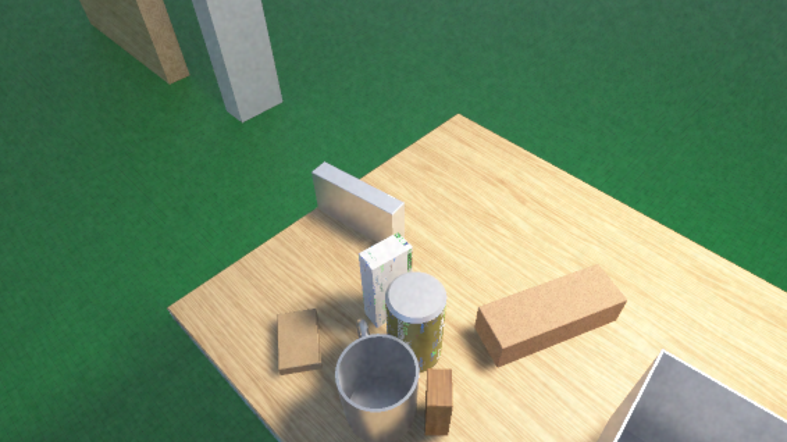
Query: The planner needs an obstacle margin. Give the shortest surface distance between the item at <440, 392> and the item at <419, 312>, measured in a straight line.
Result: 3.2 cm.
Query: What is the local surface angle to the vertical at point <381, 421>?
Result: 1°.
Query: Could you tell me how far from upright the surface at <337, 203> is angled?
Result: 0°.
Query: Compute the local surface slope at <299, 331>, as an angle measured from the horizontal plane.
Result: 0°.
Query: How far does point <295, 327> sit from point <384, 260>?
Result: 15.9 cm.
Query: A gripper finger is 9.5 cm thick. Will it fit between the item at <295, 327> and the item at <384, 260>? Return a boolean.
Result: False
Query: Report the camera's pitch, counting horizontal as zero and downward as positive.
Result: 48°.
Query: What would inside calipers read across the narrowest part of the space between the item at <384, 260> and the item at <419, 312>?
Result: 2.0 cm.
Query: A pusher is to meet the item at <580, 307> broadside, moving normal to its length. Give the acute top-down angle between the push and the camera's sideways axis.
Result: 70°.
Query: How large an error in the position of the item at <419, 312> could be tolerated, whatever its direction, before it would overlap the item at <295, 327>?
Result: 8.2 cm.
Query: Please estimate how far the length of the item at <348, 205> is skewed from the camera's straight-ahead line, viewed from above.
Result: 52°.
